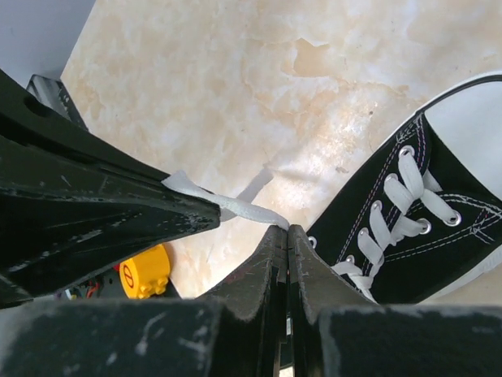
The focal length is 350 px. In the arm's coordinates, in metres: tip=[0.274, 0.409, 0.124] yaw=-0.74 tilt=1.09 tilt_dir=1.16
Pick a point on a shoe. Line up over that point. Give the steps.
Shoe: at (446, 200)
Where the gripper would land: (350, 231)
Gap right in the picture: about 0.054 m
Gap up in the picture: about 0.017 m
Picture right, in the arm's axes = (cos(yaw), sin(yaw)) = (cos(-0.74), sin(-0.74)) = (0.738, -0.674)
Picture up, in the arm's axes = (-sin(yaw), cos(yaw)) = (0.674, 0.738)
Move = gap right * picture right + gap up * picture up = 0.054 * (0.738, -0.674) + 0.017 * (0.674, 0.738) = (0.051, -0.024) m
Goal = tip + move = (0.274, 0.409) + (0.051, -0.024) = (0.325, 0.385) m
Distance to move = sqrt(0.051^2 + (-0.024)^2) = 0.056 m
Lined up before moving (within 0.02 m)? 0.056 >= 0.02, so no
